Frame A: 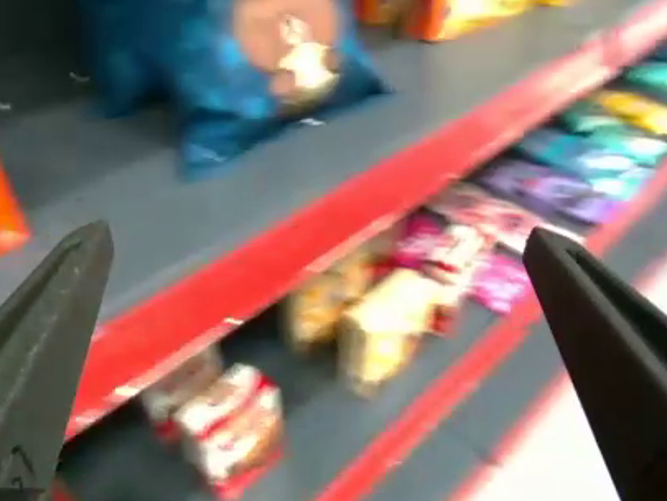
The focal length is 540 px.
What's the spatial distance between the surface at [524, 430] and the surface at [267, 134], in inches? 31.5 inches
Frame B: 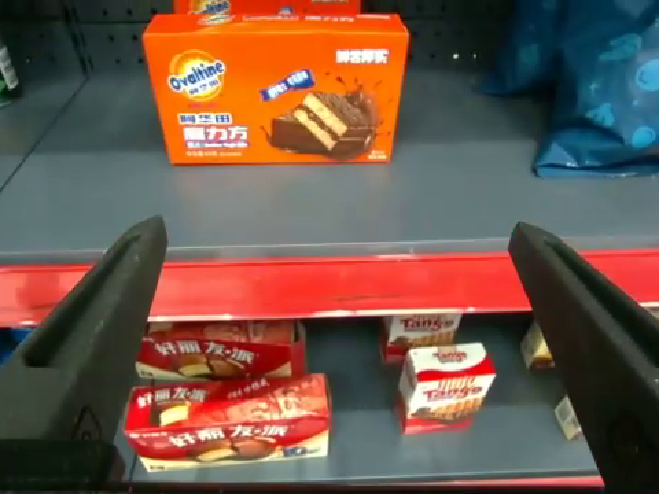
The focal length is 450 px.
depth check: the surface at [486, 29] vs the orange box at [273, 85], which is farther the surface at [486, 29]
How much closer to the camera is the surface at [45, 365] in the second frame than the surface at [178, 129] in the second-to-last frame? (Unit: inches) 15.4 inches
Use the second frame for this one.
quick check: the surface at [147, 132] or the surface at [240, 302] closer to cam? the surface at [240, 302]
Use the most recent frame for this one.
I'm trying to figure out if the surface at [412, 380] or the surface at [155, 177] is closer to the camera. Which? the surface at [155, 177]
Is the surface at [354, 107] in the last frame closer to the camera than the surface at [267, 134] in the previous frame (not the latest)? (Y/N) Y
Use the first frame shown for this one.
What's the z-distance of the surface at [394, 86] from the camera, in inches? 20.5 inches
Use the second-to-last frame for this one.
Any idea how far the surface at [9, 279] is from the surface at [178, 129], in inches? 8.0 inches
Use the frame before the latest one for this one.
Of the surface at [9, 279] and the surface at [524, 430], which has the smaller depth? the surface at [9, 279]
